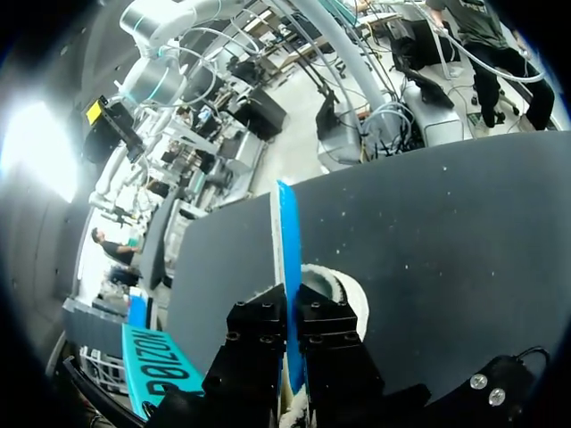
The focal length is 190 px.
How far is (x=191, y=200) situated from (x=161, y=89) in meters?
2.91

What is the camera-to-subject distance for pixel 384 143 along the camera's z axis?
881 mm

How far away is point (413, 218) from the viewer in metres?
0.15

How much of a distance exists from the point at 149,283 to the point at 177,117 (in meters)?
1.58

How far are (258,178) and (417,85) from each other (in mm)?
1613

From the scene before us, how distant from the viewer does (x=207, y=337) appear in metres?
0.28

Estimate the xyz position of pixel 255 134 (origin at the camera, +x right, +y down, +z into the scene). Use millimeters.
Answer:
(-409, -991, 2004)

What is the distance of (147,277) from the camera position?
95.2 centimetres

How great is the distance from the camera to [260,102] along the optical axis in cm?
173.8

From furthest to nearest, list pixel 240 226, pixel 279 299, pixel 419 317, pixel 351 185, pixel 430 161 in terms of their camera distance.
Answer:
pixel 240 226, pixel 351 185, pixel 430 161, pixel 419 317, pixel 279 299

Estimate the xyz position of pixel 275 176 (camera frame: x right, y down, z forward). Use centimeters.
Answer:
(-14.2, -38.7, 168.0)

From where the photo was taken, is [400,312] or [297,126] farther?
[297,126]

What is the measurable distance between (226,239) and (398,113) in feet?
2.82

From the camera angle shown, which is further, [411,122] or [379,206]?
[411,122]

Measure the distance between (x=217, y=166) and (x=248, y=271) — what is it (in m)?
2.13

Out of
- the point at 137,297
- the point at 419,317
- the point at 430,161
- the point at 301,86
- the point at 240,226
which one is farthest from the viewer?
the point at 301,86

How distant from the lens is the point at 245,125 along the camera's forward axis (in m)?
1.92

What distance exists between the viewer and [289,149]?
5.637ft

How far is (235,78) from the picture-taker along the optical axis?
285.3 centimetres

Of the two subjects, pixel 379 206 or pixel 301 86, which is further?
pixel 301 86

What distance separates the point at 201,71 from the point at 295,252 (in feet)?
7.64

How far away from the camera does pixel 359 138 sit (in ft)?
2.84

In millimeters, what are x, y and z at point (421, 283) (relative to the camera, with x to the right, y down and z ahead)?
(110, 54, 125)
